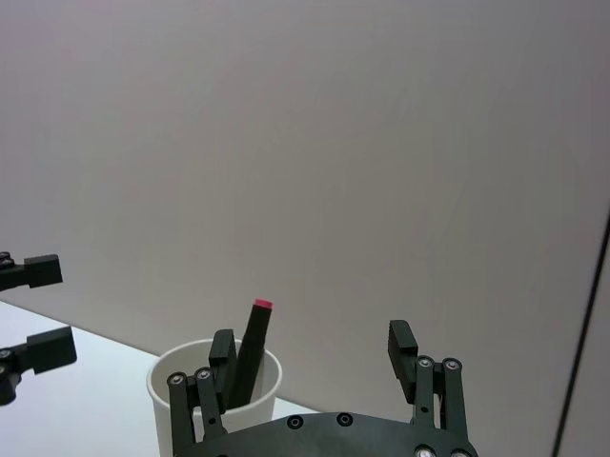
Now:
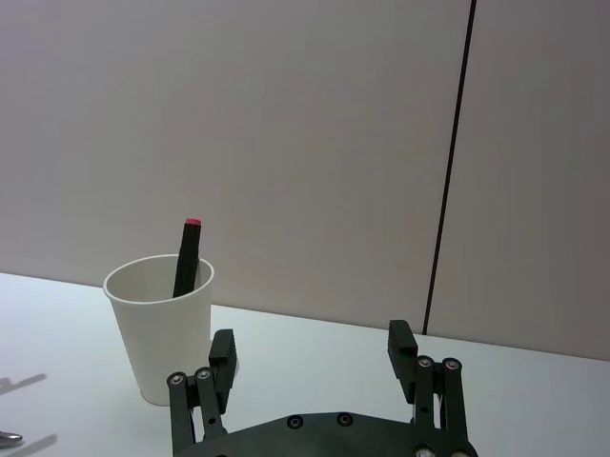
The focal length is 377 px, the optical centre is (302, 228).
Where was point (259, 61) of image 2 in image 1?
[361, 122]
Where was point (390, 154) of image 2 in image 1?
[515, 241]
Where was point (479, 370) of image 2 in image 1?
out of view
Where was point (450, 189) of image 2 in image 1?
[600, 295]
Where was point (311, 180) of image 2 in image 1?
[408, 262]
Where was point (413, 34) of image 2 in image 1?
[560, 98]
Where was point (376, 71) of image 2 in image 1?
[506, 140]
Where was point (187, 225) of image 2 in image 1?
[255, 307]
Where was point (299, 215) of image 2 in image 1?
[388, 302]
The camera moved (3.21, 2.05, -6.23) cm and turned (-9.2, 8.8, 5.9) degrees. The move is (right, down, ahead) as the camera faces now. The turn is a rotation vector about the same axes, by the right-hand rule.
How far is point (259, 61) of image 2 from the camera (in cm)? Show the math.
Match in image 1: (361, 122)
Lens distortion: small
Corrected for the turn = (361, 122) rotated by (9.2, -8.8, -5.9) degrees = (289, 52)
Disparity in x = 289 − 259 = 30 px
Pixels from centre = 289 − 302 = -13 px
Depth = (focal length × move right − pixels from centre × move ahead) / disparity = (377 × 3.21 − (-13) × (-6.23)) / 30 = (1210.17 − 80.99) / 30 = 1129.18 / 30 = 37.6 cm
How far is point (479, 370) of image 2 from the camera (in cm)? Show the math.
Match in image 1: out of view, so can't triangulate
Estimated depth ≈ 37.0 cm
